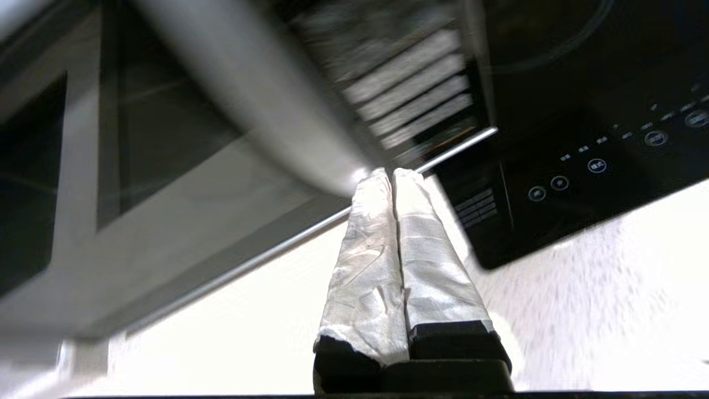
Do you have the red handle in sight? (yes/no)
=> No.
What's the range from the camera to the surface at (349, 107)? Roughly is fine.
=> 24 centimeters.
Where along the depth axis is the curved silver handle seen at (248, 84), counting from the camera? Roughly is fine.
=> 19 centimeters.
